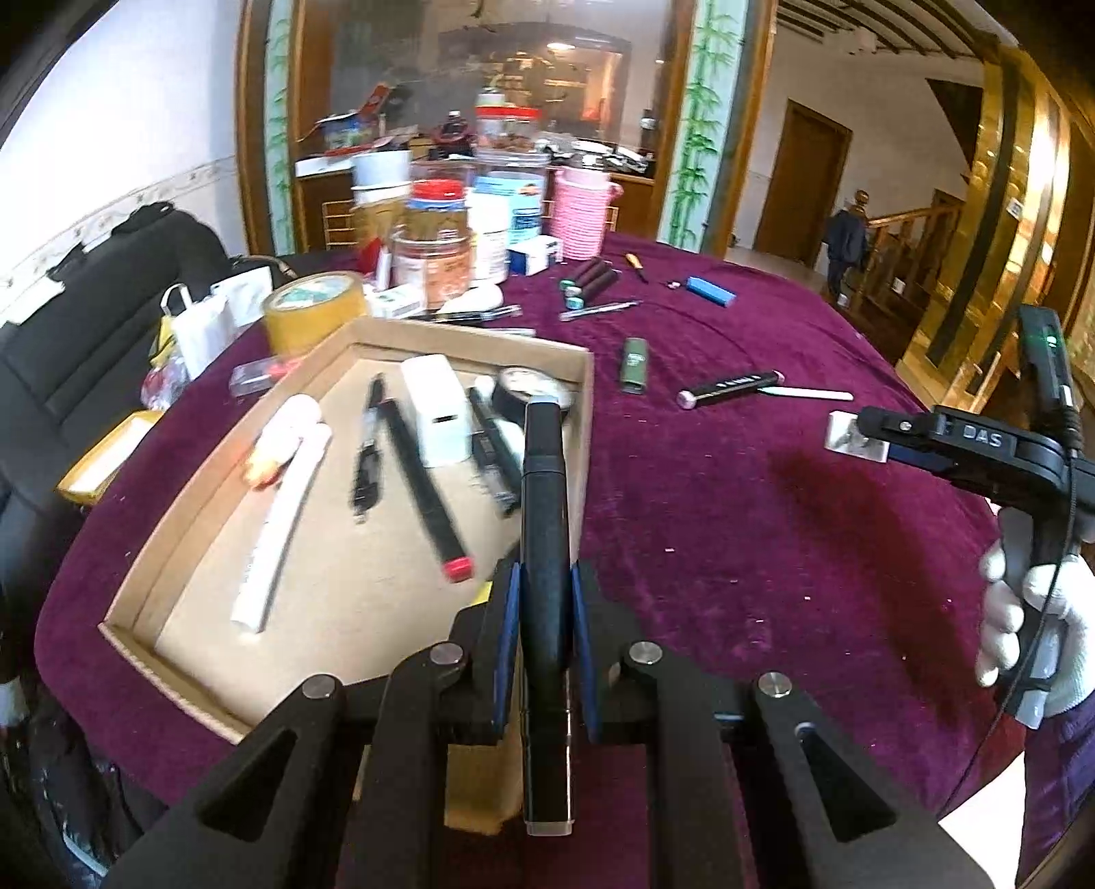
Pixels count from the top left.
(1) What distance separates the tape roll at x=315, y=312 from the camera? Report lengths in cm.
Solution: It's about 31.3 centimeters away.
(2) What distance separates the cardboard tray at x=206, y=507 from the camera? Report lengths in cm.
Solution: It's about 18.5 centimeters away.
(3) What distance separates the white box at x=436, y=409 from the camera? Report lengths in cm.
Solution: It's about 22.7 centimeters away.
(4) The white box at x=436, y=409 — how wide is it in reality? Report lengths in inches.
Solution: Roughly 1.2 inches.
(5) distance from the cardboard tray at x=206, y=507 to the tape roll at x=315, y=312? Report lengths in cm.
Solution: I get 20.3 centimeters.
